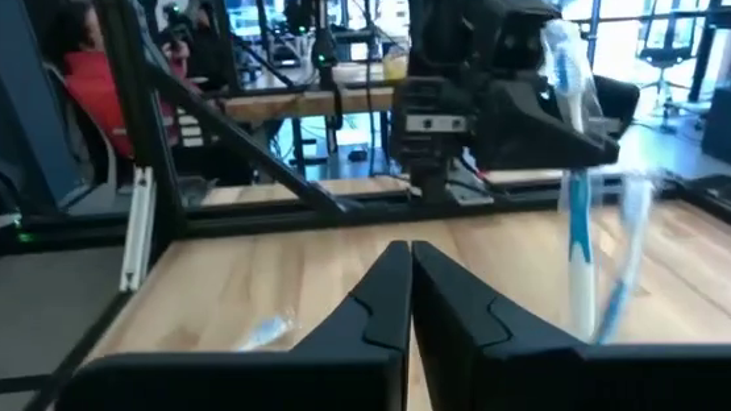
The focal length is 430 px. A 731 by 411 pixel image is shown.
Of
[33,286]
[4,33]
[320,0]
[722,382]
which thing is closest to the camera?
[722,382]

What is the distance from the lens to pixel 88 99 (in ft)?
5.887

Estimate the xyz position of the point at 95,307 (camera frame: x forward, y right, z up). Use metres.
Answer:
(0.461, -0.285, -0.108)

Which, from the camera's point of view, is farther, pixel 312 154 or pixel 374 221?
pixel 312 154

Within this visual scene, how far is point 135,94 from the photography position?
49.9cm

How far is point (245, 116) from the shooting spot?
59.19 inches

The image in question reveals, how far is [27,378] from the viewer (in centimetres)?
37.4

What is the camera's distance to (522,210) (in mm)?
589

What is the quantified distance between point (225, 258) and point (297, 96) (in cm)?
108.6

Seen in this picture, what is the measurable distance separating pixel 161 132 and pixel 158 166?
4.4 centimetres

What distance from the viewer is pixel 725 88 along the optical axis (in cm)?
273.7

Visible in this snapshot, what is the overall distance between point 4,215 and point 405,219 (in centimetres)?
52.9

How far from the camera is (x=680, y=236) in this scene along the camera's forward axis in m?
0.505

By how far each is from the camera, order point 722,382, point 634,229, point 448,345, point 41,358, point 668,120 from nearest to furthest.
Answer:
point 722,382
point 448,345
point 634,229
point 41,358
point 668,120

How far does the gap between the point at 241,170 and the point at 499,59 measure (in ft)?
4.985

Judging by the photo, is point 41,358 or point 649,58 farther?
point 649,58

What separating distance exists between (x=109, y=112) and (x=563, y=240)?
1895 millimetres

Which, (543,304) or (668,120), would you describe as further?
(668,120)

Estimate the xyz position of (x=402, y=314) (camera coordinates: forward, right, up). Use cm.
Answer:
(6.8, 0.6, -1.7)

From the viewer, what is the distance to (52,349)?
405mm

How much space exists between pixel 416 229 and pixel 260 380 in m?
0.535

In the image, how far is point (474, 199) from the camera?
1.930ft

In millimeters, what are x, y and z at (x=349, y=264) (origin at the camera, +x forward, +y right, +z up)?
(503, -18, -68)
